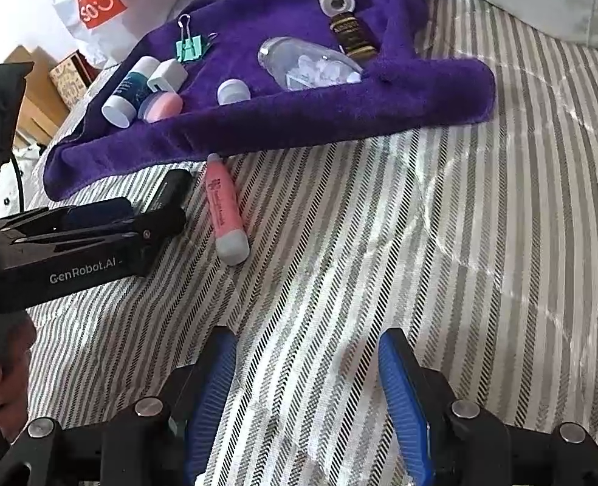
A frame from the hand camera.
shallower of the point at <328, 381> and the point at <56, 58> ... The point at <328, 381>.
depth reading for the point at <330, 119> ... 0.193 meters.
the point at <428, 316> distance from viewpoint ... 0.144 meters.
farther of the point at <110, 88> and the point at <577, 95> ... The point at <110, 88>.
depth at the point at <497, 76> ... 0.191 meters.
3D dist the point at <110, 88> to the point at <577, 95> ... 0.439 meters.
